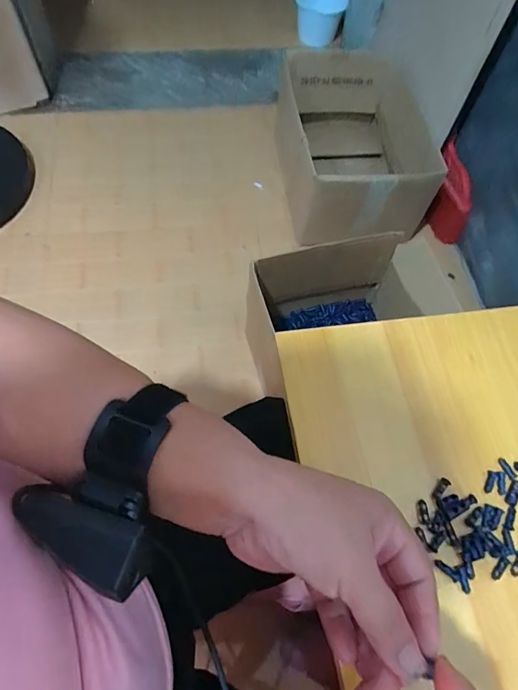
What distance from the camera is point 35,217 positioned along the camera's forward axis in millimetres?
1046

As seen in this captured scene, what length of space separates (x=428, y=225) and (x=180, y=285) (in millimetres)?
623

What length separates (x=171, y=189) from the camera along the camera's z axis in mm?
1303

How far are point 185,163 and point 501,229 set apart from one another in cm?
89.3

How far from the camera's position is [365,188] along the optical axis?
2.857 feet

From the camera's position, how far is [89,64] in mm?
1323

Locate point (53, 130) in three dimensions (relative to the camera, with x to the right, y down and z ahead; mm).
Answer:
(-565, -589, 1171)

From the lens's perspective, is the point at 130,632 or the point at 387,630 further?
the point at 130,632

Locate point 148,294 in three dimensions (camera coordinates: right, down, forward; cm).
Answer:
(-27.1, -12.3, 104.5)

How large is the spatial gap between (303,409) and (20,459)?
19.4 centimetres

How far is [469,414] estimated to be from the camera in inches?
13.39

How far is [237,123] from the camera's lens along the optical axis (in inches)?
49.98

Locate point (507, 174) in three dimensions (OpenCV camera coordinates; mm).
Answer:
(528, -362, 908)

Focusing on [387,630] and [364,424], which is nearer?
[387,630]

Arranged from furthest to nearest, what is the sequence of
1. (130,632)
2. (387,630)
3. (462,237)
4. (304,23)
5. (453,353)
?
(304,23) → (462,237) → (453,353) → (130,632) → (387,630)

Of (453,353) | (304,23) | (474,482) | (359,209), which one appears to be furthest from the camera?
(304,23)

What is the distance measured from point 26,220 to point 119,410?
992 mm

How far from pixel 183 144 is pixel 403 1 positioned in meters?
0.74

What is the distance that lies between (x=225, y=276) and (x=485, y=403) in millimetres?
826

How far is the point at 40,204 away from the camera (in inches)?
41.75

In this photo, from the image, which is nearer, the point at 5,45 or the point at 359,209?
the point at 359,209

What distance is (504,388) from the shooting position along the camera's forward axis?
1.157ft

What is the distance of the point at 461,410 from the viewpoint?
34.1 centimetres
